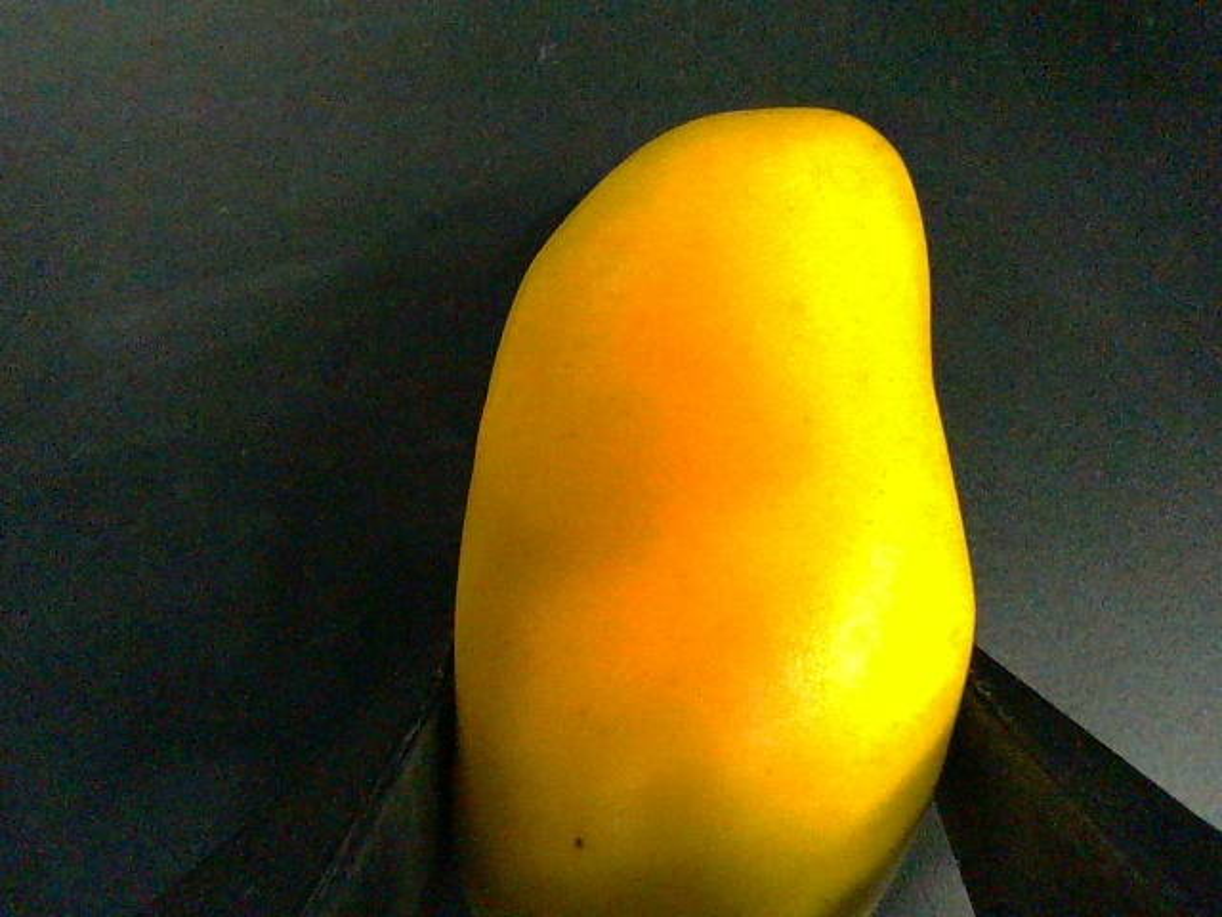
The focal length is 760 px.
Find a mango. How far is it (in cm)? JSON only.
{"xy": [715, 612], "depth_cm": 6.7}
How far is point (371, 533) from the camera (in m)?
0.124
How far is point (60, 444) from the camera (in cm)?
12.8
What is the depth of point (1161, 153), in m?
0.143
